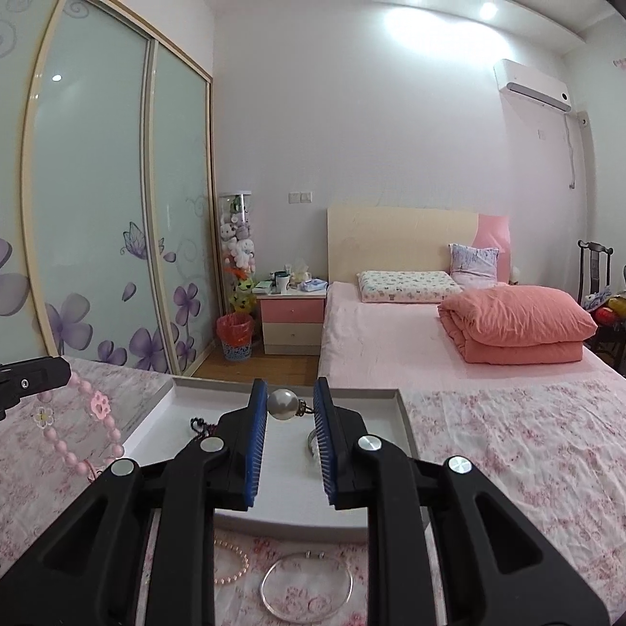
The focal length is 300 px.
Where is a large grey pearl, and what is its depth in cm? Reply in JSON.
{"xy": [281, 403], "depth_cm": 11.8}
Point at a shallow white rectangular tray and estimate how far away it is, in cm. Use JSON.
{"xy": [292, 507], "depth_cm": 23.5}
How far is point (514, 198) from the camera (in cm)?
176.9
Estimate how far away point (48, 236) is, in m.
0.79
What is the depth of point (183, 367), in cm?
177.9
